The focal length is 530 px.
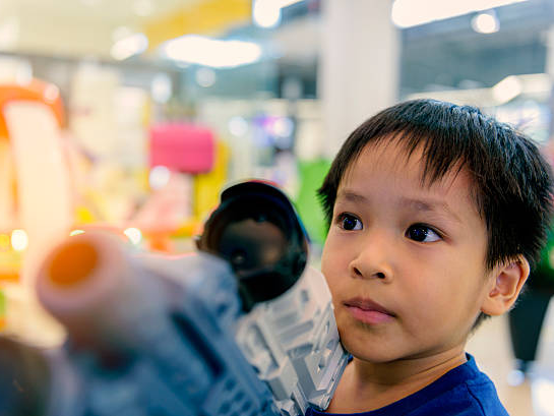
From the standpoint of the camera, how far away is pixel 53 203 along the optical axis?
1234mm

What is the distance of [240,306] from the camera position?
240 mm

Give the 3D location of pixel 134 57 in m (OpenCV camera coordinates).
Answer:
(-1.15, -1.22, 4.26)

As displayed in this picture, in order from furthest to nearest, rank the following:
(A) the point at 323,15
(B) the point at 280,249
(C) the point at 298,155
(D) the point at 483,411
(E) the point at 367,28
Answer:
(C) the point at 298,155, (A) the point at 323,15, (E) the point at 367,28, (D) the point at 483,411, (B) the point at 280,249

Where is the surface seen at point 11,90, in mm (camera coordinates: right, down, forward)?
(-814, -362, 1607)

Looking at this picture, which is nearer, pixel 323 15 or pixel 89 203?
pixel 89 203

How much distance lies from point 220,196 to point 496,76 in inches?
165

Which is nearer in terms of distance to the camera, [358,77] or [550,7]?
[358,77]

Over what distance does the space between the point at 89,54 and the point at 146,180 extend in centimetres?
103

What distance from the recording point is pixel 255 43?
4.40 m

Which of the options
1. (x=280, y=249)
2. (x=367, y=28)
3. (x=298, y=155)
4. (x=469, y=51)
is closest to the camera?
(x=280, y=249)

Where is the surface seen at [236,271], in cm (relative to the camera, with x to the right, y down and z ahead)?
(-2, 3, 24)

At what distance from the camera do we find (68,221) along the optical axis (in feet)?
4.17

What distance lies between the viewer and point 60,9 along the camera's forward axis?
12.7ft

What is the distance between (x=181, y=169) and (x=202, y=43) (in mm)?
1973

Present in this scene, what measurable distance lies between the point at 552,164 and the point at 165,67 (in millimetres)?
3961

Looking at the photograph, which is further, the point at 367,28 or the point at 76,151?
the point at 76,151

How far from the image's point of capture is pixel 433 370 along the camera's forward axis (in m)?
0.49

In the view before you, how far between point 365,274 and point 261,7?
146 inches

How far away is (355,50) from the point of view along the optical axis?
2.41 meters

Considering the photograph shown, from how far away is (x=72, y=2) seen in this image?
391 centimetres

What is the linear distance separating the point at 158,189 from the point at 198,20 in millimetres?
1990

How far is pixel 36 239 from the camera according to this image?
1.13m
